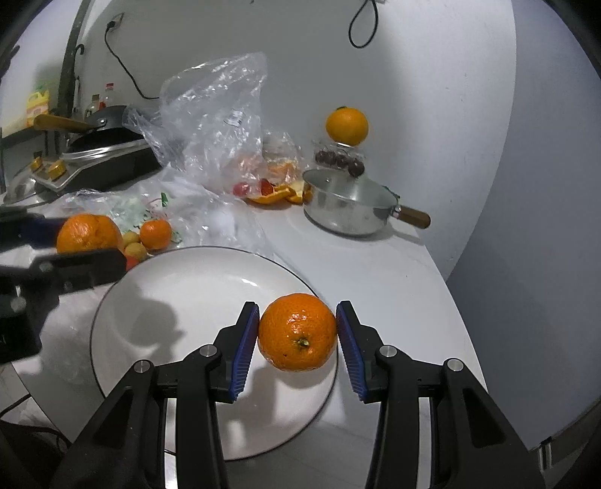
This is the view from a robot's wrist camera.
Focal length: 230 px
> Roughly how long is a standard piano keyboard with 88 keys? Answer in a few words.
About 1.2 metres
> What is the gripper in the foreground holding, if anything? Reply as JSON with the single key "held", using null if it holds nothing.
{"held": "orange"}
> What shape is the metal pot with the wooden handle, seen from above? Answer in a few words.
Round
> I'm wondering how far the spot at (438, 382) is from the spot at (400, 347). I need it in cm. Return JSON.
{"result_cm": 14.6}
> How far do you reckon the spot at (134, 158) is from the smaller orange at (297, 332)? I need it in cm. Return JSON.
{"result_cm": 49.4}
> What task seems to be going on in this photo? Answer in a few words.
Moving an orange over a plate
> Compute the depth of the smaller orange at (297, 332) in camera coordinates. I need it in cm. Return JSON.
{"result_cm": 10.4}
